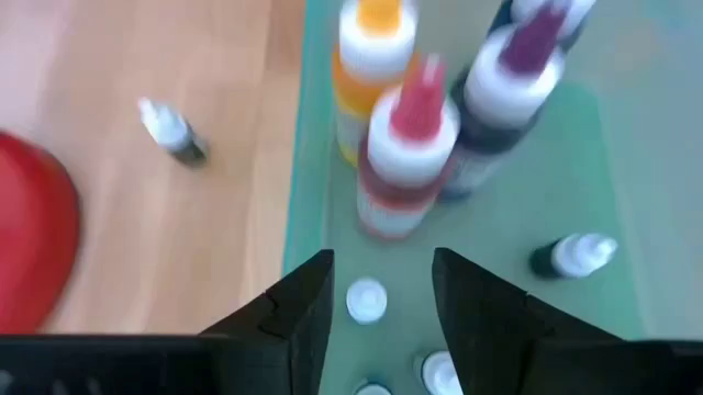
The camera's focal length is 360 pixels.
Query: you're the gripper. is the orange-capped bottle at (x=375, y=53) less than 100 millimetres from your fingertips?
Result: yes
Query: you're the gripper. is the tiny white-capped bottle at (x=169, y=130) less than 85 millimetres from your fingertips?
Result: no
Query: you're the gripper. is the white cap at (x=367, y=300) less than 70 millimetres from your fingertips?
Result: yes
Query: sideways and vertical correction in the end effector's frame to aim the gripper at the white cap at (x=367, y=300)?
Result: left 5 millimetres, then down 32 millimetres
